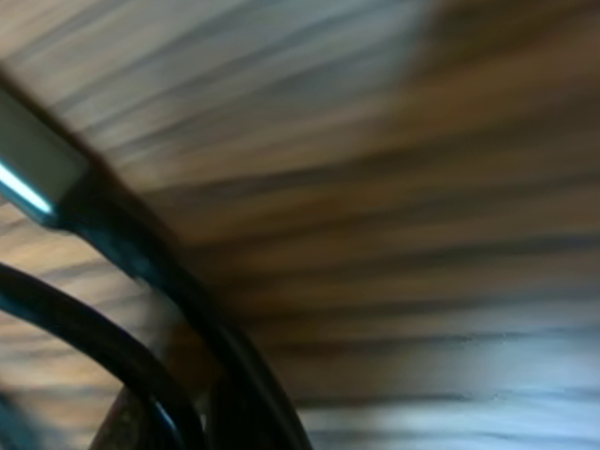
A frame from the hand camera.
Could you work out the distance between the spot at pixel [452, 387] and the spot at pixel [452, 447] in cm? It's about 1.1 cm.
Could you work out the distance between the spot at pixel [539, 317] and the spot at pixel [521, 144] in cm? It's about 2.2 cm.
Could you work out the distance between the spot at pixel [554, 162] and the spot at pixel [275, 15] in cm? It's about 3.3 cm.
Need the farther of the spot at pixel [554, 162] and the spot at pixel [452, 447] from the camera. The farther one is the spot at pixel [452, 447].
the depth at the spot at pixel [521, 144] in cm? Close to 6.7 cm.
